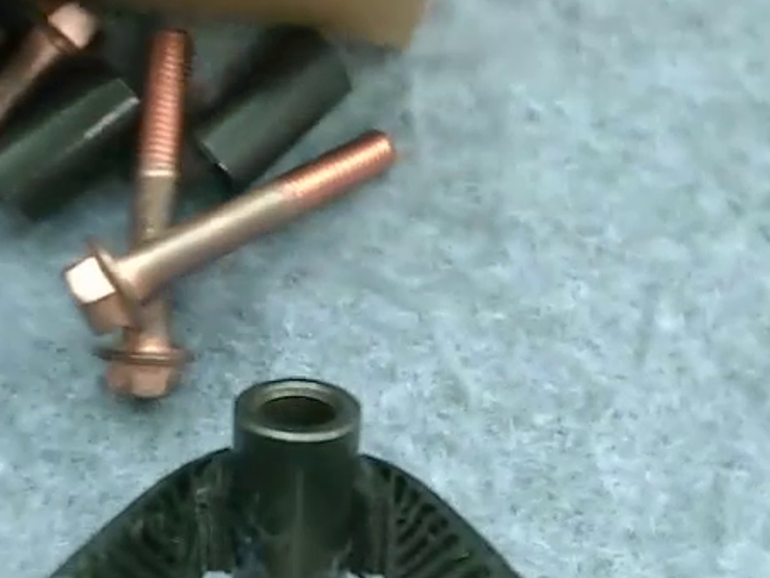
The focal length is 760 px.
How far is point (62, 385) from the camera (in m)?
0.169
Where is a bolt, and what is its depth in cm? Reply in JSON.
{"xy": [109, 288], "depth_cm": 14.0}
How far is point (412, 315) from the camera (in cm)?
17.0
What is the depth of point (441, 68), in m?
0.175
